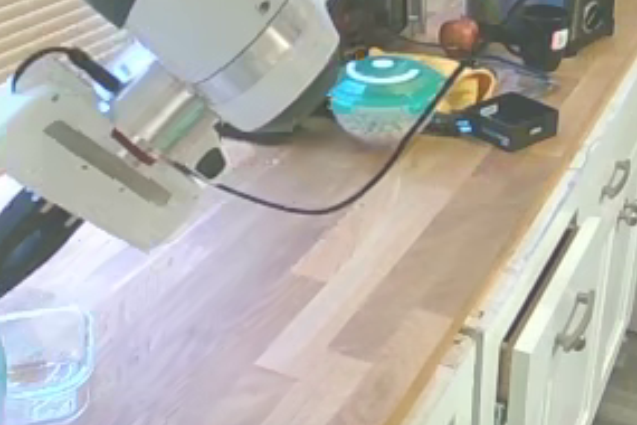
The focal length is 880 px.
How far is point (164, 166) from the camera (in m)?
0.68
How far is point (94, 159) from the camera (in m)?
0.64
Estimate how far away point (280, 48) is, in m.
0.54
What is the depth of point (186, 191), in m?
0.71
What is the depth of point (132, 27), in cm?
53.4
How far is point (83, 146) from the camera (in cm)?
62.6
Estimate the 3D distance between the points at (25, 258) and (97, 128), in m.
0.12
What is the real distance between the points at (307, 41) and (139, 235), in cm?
24.8
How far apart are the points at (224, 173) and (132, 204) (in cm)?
7.6
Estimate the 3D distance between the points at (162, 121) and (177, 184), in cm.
8.7
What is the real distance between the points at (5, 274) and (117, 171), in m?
0.11
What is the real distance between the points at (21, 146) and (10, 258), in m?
0.10
